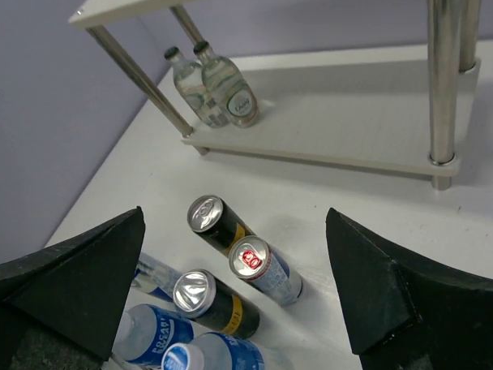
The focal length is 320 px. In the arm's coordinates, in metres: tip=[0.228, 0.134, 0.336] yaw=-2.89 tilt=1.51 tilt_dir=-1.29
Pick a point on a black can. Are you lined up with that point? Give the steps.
Black can: at (218, 223)
Going straight down, the gripper lands at: (368, 332)
Gap right in the image ≈ -0.133 m
Gap up in the image ≈ 0.114 m
Image right, in the arm's axes = (cos(yaw), sin(yaw)) = (cos(-2.89), sin(-2.89)) = (-0.969, -0.249)
Image up, in the arm's axes = (-sin(yaw), cos(yaw)) = (0.249, -0.969)
Move = gap right × image right + gap up × image up = -0.133 × (-0.969, -0.249) + 0.114 × (0.249, -0.969) = (0.157, -0.077) m
New position = tip + move = (0.228, 0.134) + (0.157, -0.077) = (0.385, 0.057) m
Length of the move = √(0.157² + (-0.077)²) = 0.175 m
Lined up (within 0.02 m)? 0.175 ≥ 0.02, so no
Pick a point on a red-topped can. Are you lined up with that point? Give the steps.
Red-topped can: at (263, 268)
Going straight down, the gripper lands at: (368, 332)
Gap right in the image ≈ -0.078 m
Gap up in the image ≈ 0.051 m
Image right, in the arm's axes = (cos(yaw), sin(yaw)) = (cos(-2.89), sin(-2.89)) = (-0.969, -0.249)
Image up, in the arm's axes = (-sin(yaw), cos(yaw)) = (0.249, -0.969)
Move = gap right × image right + gap up × image up = -0.078 × (-0.969, -0.249) + 0.051 × (0.249, -0.969) = (0.088, -0.030) m
New position = tip + move = (0.228, 0.134) + (0.088, -0.030) = (0.316, 0.104) m
Length of the move = √(0.088² + (-0.030)²) = 0.093 m
Lined up (within 0.02 m)? 0.093 ≥ 0.02, so no
